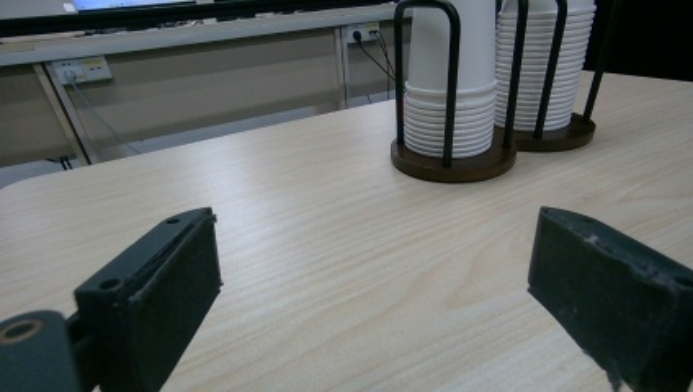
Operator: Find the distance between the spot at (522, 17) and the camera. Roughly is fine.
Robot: 25 centimeters
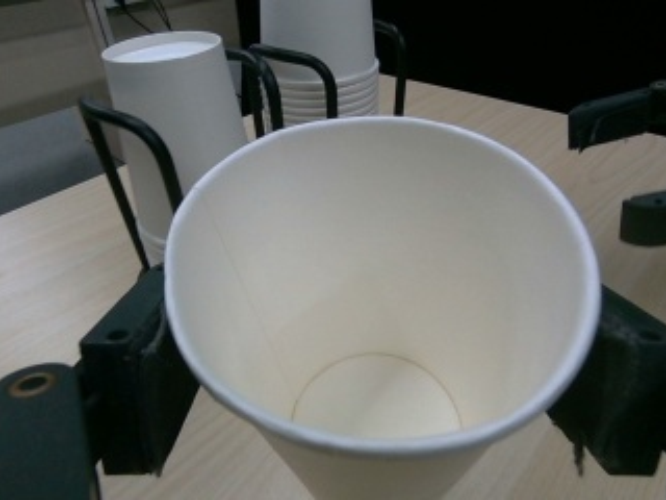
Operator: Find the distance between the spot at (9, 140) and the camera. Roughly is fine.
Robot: 170 centimeters
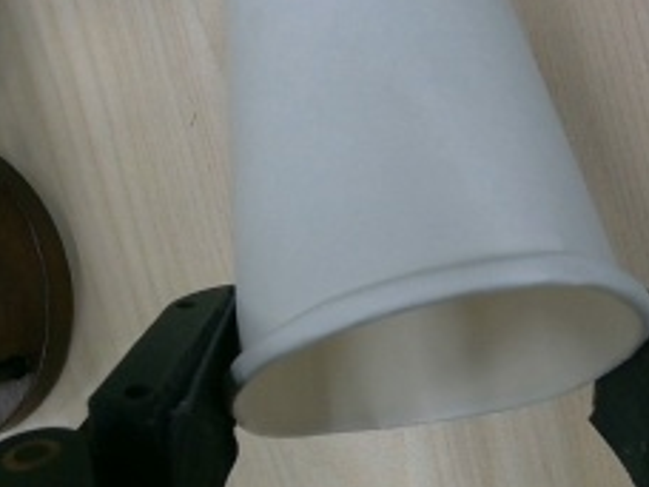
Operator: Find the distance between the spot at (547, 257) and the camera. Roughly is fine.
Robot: 6 centimeters
